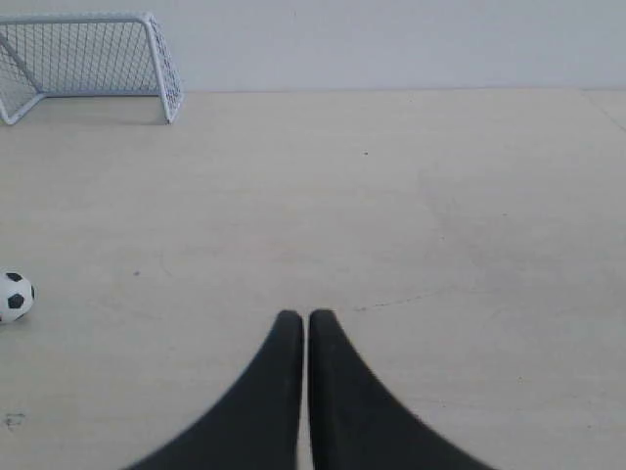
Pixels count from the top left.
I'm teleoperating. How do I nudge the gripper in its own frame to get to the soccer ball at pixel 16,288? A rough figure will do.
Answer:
Move 0.20 m left, 0.09 m down and 0.19 m forward.
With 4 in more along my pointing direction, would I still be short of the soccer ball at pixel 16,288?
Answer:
Yes.
